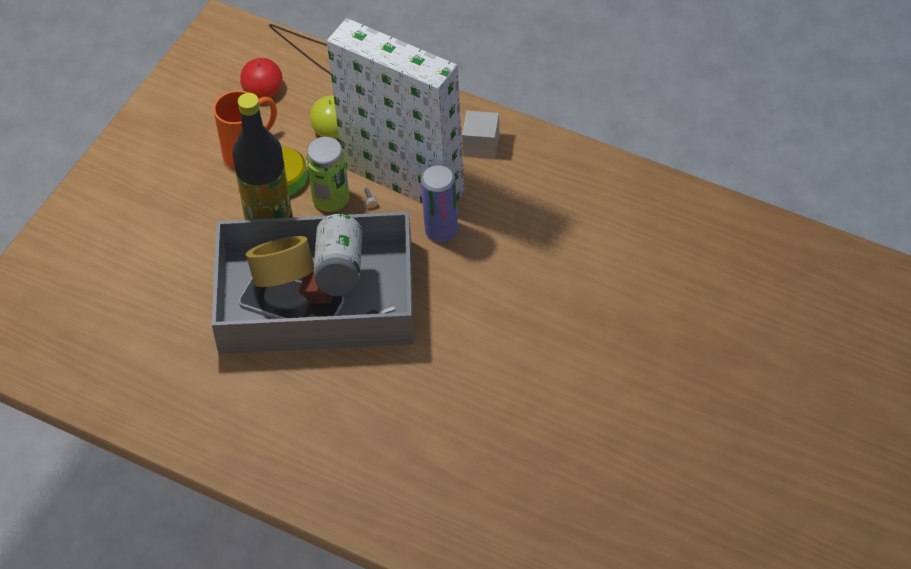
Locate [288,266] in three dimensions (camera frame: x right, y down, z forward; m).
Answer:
(-0.253, -0.028, 3.114)

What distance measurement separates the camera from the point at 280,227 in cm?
320.4

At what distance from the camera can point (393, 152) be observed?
127.35 inches

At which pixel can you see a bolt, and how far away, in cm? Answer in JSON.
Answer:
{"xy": [370, 200], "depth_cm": 328.3}

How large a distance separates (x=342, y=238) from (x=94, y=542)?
45.53 inches

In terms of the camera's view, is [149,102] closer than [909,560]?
No

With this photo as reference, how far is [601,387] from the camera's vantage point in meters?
3.07

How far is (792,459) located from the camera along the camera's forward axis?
9.792 ft

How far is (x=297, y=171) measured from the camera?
3304 millimetres

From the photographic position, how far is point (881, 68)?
462.0 cm

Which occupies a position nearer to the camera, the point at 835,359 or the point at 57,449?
the point at 835,359

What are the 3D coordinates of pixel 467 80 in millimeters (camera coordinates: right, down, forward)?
(28, -462, 4646)

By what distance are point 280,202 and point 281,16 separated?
5.508 feet

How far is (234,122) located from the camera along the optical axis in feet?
10.71

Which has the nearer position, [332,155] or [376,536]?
[376,536]

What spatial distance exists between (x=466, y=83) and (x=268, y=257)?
161.7 cm

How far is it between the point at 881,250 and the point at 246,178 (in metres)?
0.99

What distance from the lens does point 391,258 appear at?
10.599 feet
